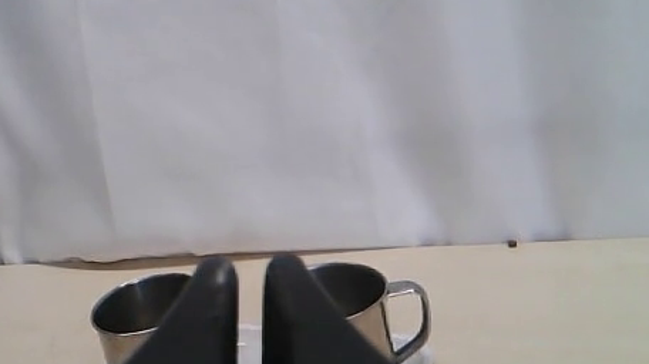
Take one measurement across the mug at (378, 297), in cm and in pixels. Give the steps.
True size ≈ 7.7 cm
Opposite edges: (344, 263), (424, 343)
Size in pixels = √((424 − 344)² + (343 − 263)²) = 113 px
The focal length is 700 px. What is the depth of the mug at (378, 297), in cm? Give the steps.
Depth = focal length × true size / size in pixels = 700 × 7.7 / 113 = 47.7 cm
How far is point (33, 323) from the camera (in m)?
0.695
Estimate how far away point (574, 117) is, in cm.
61.2
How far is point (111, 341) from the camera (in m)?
0.485
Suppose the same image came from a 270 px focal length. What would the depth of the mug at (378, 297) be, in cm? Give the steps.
Depth = focal length × true size / size in pixels = 270 × 7.7 / 113 = 18.4 cm
